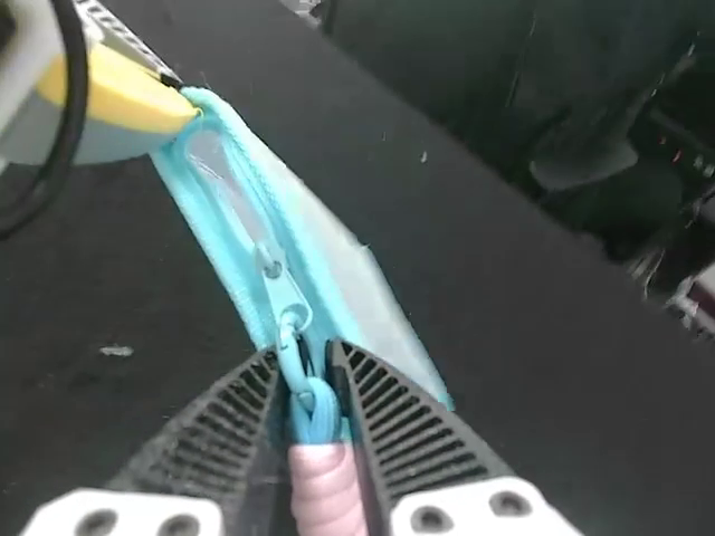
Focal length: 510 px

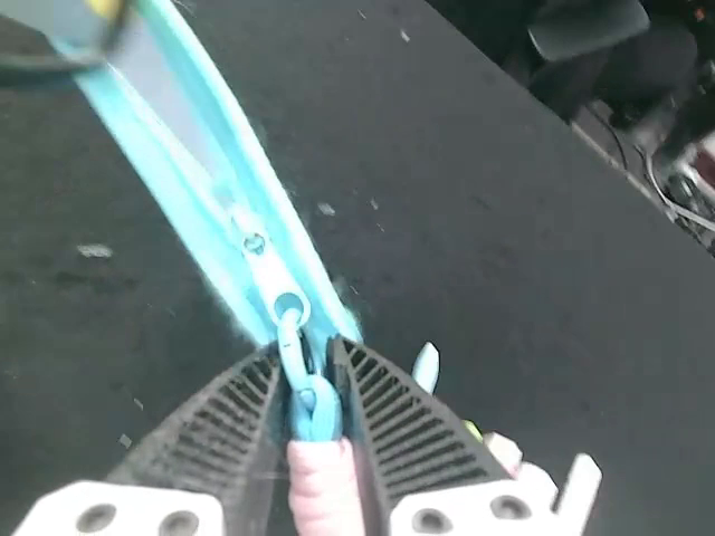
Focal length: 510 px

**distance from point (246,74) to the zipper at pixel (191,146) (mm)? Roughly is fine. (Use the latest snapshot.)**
258 millimeters

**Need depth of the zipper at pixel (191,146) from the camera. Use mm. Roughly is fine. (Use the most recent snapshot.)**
141 millimeters

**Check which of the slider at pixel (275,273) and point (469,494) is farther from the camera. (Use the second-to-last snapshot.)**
The slider at pixel (275,273)

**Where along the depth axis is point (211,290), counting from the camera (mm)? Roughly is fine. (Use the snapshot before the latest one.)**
316 millimeters

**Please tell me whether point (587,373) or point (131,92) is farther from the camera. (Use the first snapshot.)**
Point (587,373)

